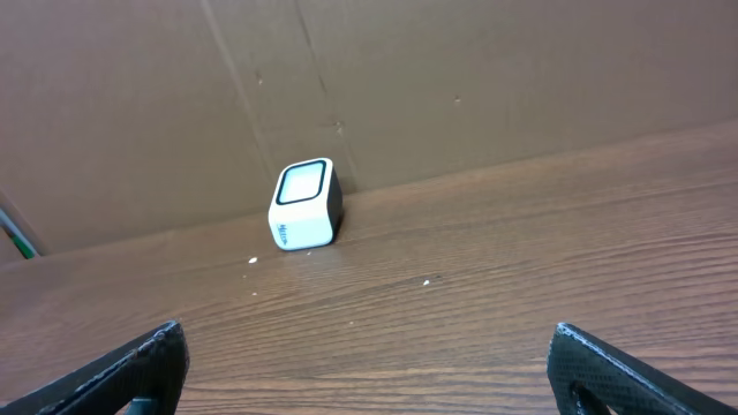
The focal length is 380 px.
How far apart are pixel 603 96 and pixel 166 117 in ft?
2.308

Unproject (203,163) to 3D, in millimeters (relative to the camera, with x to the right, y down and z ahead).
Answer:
(-300, -79, 691)

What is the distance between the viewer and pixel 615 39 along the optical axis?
1.606 ft

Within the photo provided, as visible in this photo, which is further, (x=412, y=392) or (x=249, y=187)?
(x=249, y=187)

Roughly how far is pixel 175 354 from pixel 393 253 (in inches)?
14.78

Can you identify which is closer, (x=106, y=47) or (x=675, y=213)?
(x=675, y=213)

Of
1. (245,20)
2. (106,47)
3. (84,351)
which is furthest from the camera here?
(106,47)

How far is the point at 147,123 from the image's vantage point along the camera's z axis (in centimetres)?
67.4

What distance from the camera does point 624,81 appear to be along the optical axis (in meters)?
0.510

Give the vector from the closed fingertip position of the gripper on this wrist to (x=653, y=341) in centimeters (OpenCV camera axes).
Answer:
(20.6, 6.2, 17.0)

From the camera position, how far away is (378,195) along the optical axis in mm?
620

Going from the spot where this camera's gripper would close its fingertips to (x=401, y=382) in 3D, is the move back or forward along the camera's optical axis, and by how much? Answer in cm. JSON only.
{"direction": "forward", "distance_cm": 19.9}

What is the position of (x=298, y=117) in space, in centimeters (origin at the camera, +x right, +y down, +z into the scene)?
(-11.1, -14.7, 61.8)

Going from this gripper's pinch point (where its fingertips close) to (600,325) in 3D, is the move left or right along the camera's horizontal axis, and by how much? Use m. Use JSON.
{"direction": "right", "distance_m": 0.183}

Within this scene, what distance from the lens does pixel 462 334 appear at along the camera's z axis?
0.319m

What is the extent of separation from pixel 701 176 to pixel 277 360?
49.8cm

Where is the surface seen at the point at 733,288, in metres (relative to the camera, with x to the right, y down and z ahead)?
(0.281, 0.063, 0.284)

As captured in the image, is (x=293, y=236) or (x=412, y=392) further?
(x=293, y=236)

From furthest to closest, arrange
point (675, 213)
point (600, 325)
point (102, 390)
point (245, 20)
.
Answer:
1. point (245, 20)
2. point (675, 213)
3. point (600, 325)
4. point (102, 390)

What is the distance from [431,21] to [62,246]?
3.092 feet

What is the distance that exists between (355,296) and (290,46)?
391mm

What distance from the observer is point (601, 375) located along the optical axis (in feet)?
0.241

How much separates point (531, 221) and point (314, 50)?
39.3 centimetres

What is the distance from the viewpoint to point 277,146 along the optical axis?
0.649 metres

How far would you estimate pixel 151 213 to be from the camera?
76.9cm

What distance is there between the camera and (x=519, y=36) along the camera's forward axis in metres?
0.507

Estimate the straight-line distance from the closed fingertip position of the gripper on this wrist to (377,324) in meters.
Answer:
0.275
